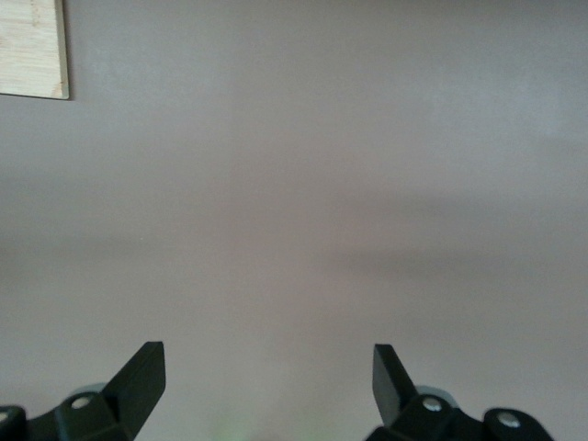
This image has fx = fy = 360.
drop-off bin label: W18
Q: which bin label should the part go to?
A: Bin W18
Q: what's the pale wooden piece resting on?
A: It's on a plain grey surface.
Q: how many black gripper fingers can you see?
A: There are two black gripper fingers.
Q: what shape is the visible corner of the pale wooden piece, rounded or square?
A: It's a square corner with straight edges.
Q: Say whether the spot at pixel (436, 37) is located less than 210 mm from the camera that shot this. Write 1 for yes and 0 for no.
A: 0
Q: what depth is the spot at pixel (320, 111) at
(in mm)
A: Depth: 517 mm.
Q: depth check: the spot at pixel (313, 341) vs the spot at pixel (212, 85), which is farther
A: The spot at pixel (313, 341) is farther.
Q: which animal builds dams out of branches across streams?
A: The beaver
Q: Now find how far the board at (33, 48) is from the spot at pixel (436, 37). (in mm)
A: It comes to 552 mm.
